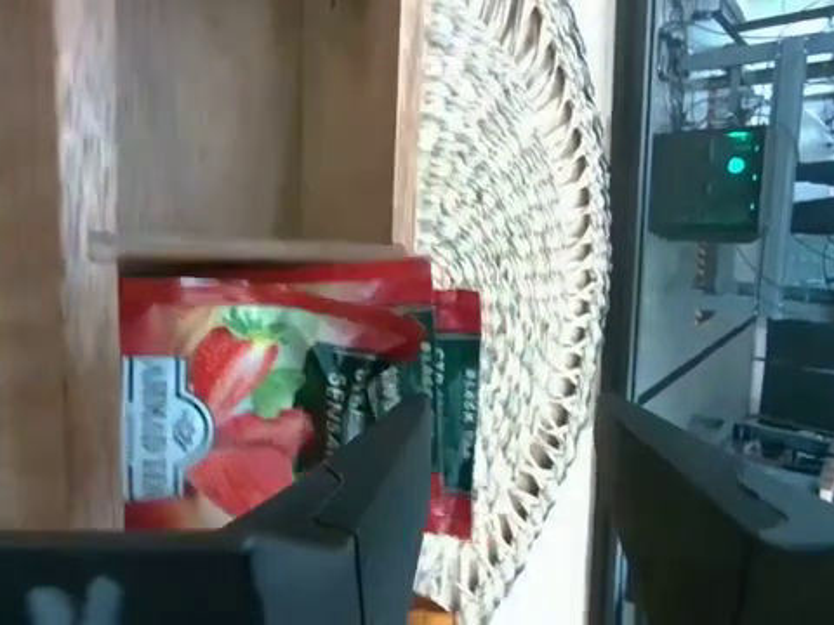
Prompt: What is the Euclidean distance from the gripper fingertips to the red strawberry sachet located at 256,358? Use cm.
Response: 5.5 cm

